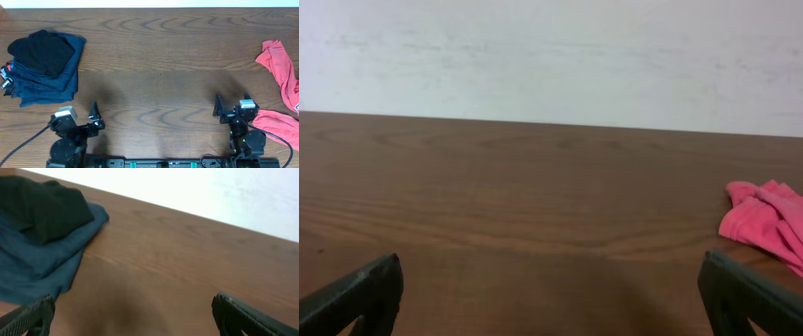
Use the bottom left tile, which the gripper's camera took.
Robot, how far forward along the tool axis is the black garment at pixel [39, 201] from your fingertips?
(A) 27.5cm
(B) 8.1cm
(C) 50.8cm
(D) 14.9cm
A
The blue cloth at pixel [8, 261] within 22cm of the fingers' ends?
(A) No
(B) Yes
A
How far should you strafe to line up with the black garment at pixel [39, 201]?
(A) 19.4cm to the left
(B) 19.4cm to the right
A
